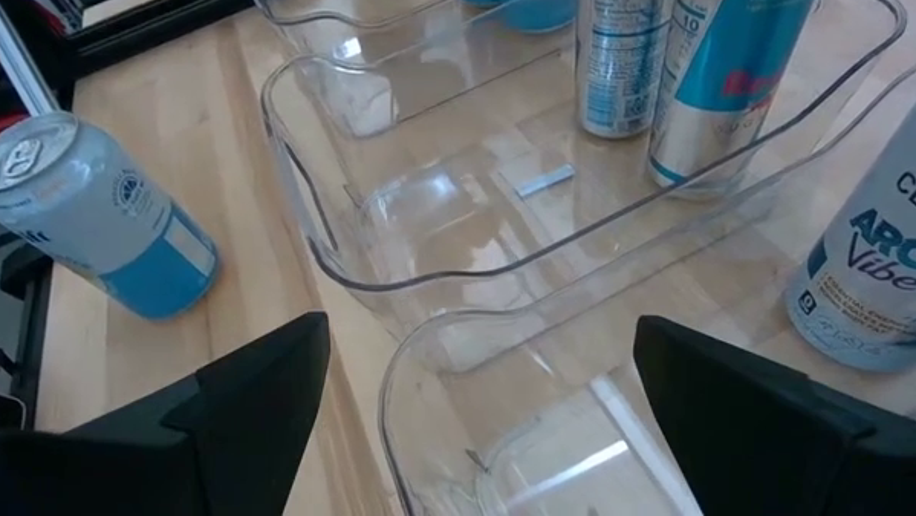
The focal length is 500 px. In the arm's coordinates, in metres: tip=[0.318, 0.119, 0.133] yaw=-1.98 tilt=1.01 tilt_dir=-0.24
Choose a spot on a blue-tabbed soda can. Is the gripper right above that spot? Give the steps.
Blue-tabbed soda can: at (66, 192)
Going straight down, the gripper lands at: (549, 464)
Gap right in the image ≈ -0.204 m
Gap up in the image ≈ 0.109 m
Image right, in the arm's axes = (cos(yaw), sin(yaw)) = (cos(-1.98), sin(-1.98)) = (-0.398, -0.917)
Image up, in the arm's axes = (-sin(yaw), cos(yaw)) = (0.917, -0.398)
Move = gap right × image right + gap up × image up = -0.204 × (-0.398, -0.917) + 0.109 × (0.917, -0.398) = (0.181, 0.144) m
Goal = tip + move = (0.318, 0.119) + (0.181, 0.144) = (0.499, 0.263) m
Length of the move = √(0.181² + 0.144²) = 0.231 m
Lined up (within 0.02 m)? 0.231 ≥ 0.02, so no
